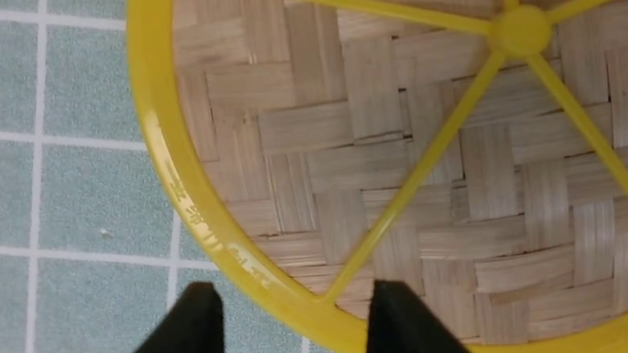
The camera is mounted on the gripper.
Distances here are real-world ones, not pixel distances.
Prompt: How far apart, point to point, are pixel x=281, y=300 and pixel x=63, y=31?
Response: I get 4 inches.

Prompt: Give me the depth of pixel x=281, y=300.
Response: Maybe 9 inches.

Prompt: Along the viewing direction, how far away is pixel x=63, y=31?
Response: 9 inches from the camera.

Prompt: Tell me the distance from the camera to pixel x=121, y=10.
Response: Its depth is about 9 inches.

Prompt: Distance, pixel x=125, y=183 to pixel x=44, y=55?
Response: The distance is about 2 inches.

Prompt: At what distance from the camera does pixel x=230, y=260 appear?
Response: I'd estimate 9 inches.

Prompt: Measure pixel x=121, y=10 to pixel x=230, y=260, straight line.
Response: My estimate is 3 inches.

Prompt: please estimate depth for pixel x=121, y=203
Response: The camera is 9 inches from pixel x=121, y=203.

